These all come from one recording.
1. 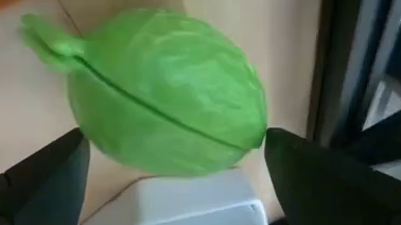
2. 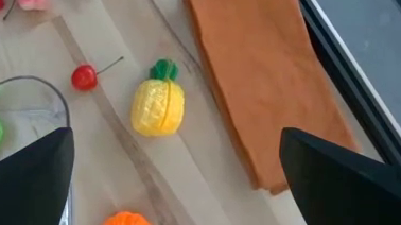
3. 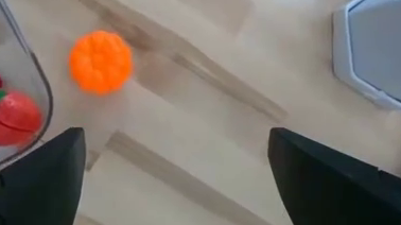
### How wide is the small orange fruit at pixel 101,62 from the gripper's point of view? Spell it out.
Five centimetres

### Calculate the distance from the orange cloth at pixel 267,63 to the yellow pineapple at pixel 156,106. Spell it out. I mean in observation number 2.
Fourteen centimetres

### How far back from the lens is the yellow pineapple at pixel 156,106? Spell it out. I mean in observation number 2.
Thirty-one centimetres

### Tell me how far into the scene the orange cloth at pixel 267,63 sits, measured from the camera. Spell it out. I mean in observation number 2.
Thirty-seven centimetres

